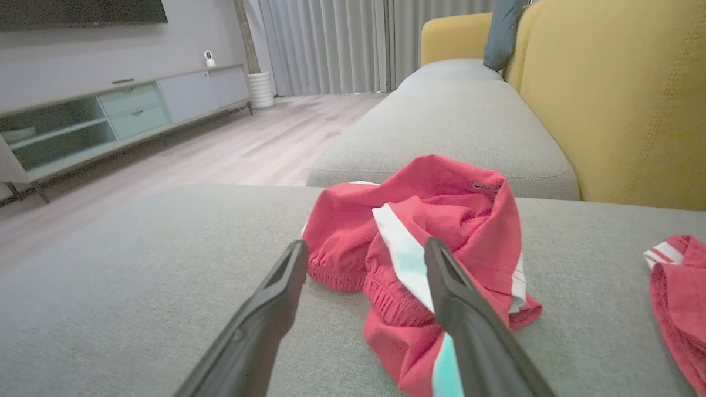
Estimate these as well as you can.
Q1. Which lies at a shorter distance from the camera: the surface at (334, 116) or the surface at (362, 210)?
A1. The surface at (362, 210).

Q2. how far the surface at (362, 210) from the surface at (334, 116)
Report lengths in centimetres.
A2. 254.5 cm.

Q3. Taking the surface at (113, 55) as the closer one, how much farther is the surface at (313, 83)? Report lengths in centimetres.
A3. 172.4 cm.

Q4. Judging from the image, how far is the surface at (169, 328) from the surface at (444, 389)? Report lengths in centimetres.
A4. 22.3 cm.

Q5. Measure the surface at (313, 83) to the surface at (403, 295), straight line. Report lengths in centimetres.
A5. 406.7 cm.

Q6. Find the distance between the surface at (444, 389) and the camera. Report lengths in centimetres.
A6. 12.1 cm.

